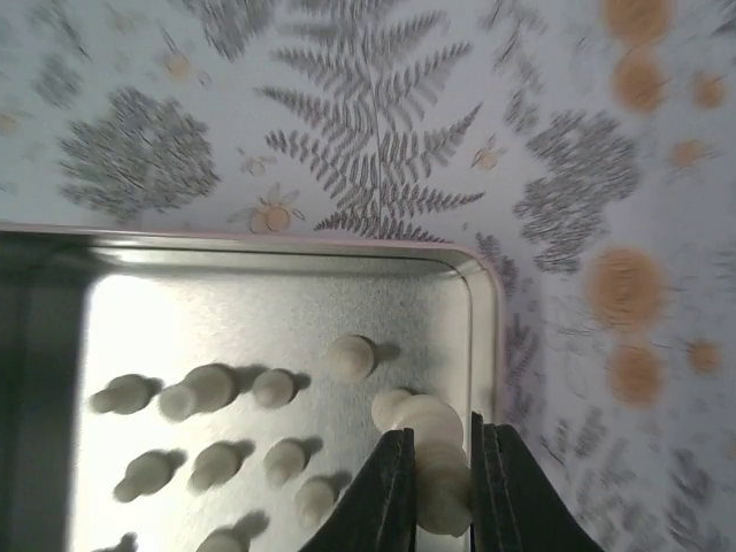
What would a ruler say the cream-white pawn near (x=124, y=397) is, lengthwise (inches)? Roughly is fine. -> 1 inch
Looking at this photo, what's the depth of the cream-white pawn near (x=124, y=397) (inches)? Roughly is fine. -> 7 inches
